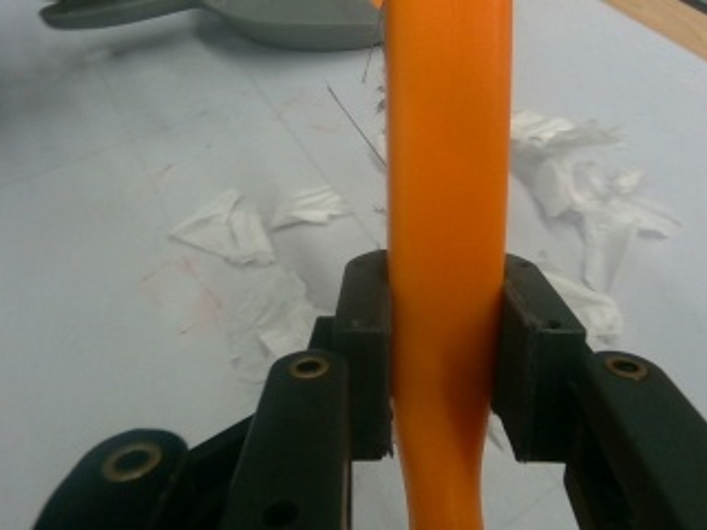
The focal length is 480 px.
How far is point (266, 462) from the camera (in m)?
0.053
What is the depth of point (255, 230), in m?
0.266
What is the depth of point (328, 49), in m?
0.362
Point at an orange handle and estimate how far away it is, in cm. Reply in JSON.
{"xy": [449, 47], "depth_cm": 8.0}
